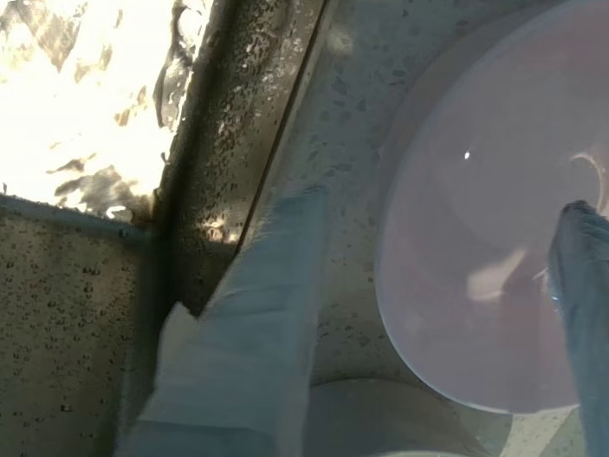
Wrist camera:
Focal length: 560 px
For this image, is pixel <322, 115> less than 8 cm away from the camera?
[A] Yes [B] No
[B] No

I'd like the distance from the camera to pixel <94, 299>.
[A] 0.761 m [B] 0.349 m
[B] 0.349 m

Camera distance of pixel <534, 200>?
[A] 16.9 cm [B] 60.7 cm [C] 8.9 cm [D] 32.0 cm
[A] 16.9 cm

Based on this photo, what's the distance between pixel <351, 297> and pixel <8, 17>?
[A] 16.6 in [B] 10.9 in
[B] 10.9 in

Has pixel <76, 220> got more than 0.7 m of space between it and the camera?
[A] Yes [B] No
[B] No

